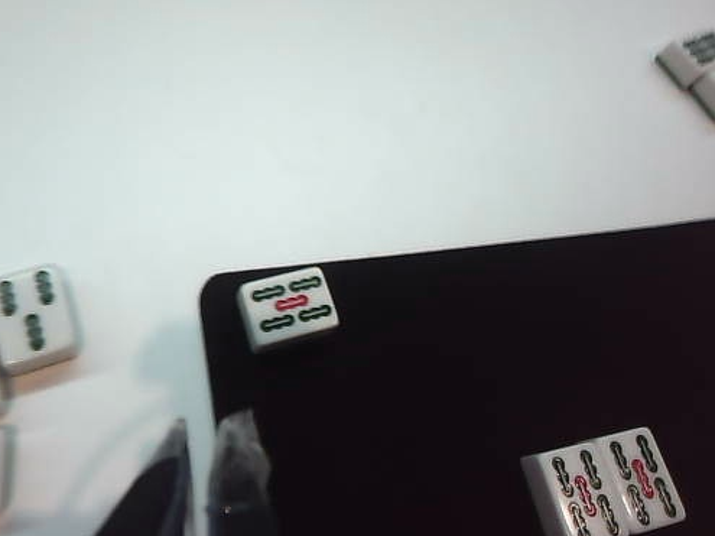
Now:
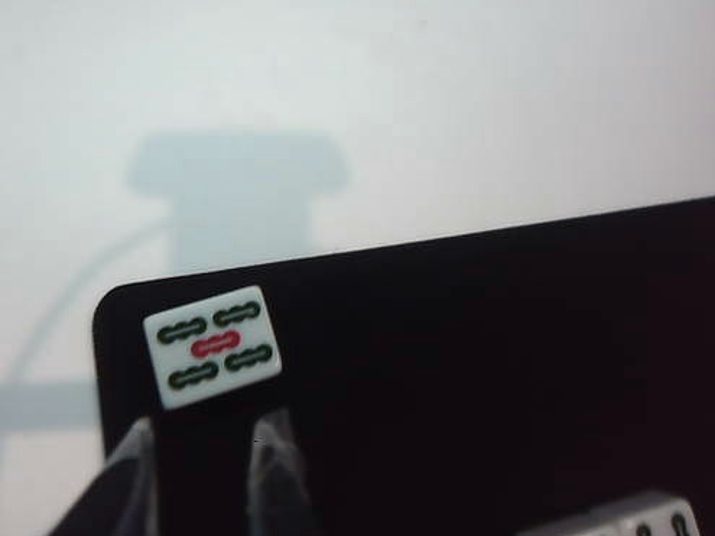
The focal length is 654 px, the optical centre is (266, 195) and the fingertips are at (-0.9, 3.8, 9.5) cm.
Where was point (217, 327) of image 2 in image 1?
[292, 292]
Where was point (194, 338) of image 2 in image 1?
[276, 298]
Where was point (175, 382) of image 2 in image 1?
[264, 326]
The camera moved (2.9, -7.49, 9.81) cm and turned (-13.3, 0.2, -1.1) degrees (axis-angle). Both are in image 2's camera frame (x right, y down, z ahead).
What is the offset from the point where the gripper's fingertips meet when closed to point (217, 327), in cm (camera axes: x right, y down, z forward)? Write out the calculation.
Same point in image 1: (292, 292)
Lens distortion: small
Corrected for the turn = (292, 292) rotated by (13.3, -0.2, 1.1) degrees = (289, 140)
Shift in y = 140 - 327 = -187 px
Pixels from centre = 140 - 195 = -55 px
Depth = (focal length × move down - pixels from centre × move ahead) / shift = (654 × (-7.49) - (-55) × 9.81) / (-187) = (-4898.46 - (-539.55)) / (-187) = -4358.91 / (-187) = 23.3 cm
Right of the camera = (x - centre x) × depth / focal length = (217 - 266) × 23.3 / 654 = -1.7 cm
Down from the camera = (y - centre y) × depth / focal length = (327 - 195) × 23.3 / 654 = 4.7 cm
Offset = (right, down, depth) - fingertips = (-1.7, 4.7, 23.3) - (-0.9, 3.8, 9.5) = (-0.8, 0.9, 13.8) cm
Between the fingers? no
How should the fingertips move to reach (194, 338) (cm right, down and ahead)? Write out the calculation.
Same point in image 1: (276, 298)
Lens distortion: small
Corrected for the turn = (276, 298) rotated by (13.3, -0.2, 1.1) degrees = (273, 145)
Shift in y = 145 - 338 = -193 px
Pixels from centre = 145 - 195 = -50 px
Depth = (focal length × move down - pixels from centre × move ahead) / shift = (654 × (-7.49) - (-50) × 9.81) / (-193) = (-4898.46 - (-490.5)) / (-193) = -4407.96 / (-193) = 22.8 cm
Right of the camera = (x - centre x) × depth / focal length = (194 - 266) × 22.8 / 654 = -2.5 cm
Down from the camera = (y - centre y) × depth / focal length = (338 - 195) × 22.8 / 654 = 5.0 cm
Offset = (right, down, depth) - fingertips = (-2.5, 5.0, 22.8) - (-0.9, 3.8, 9.5) = (-1.6, 1.2, 13.3) cm
Between the fingers? no
